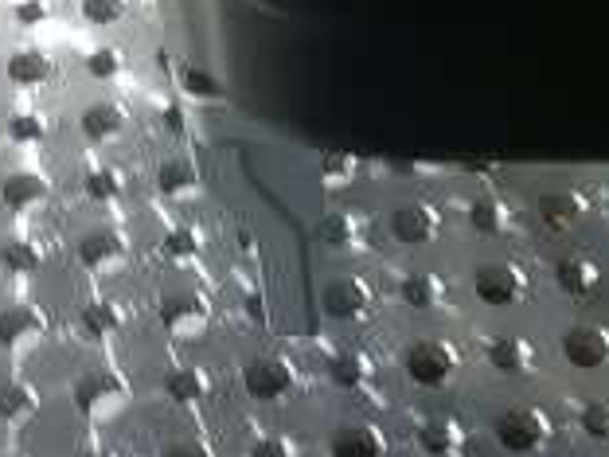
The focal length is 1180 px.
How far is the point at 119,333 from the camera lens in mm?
215

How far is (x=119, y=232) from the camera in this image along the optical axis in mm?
225

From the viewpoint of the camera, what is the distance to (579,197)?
0.727 ft

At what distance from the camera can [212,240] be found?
0.730ft

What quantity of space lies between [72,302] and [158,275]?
0.016 meters

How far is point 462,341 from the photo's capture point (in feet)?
0.686

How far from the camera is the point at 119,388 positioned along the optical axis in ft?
0.690

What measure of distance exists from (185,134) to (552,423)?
3.53 inches

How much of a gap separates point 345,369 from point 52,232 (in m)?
0.061

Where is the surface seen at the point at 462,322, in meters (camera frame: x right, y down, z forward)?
(0.028, 0.017, 0.211)

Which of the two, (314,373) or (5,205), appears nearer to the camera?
(314,373)

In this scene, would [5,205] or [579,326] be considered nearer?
[579,326]

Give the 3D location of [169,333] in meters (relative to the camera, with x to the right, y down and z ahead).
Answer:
(-0.024, 0.019, 0.214)

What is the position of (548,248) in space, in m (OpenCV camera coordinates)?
(0.045, 0.004, 0.217)

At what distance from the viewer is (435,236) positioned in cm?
22.0

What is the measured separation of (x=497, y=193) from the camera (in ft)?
0.732

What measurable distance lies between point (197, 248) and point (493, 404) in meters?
0.062

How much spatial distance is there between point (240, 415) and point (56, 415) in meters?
0.031

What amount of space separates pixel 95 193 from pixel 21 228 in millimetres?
15

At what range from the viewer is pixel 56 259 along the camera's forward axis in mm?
223
